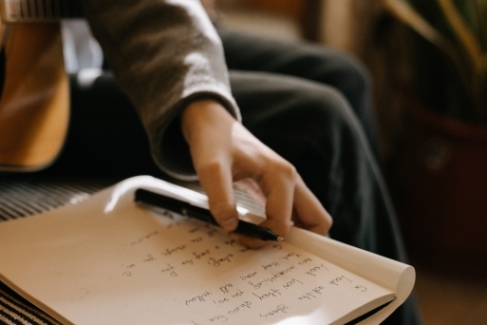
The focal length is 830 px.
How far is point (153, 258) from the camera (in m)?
0.619
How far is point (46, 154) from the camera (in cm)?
79.4
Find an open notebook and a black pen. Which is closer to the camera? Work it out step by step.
Open notebook: pixel (188, 286), depth: about 58.6 cm
Black pen: pixel (201, 215), depth: about 65.5 cm
Comparison: 58.6 < 65.5
Closer to the camera: open notebook
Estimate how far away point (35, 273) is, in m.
0.604
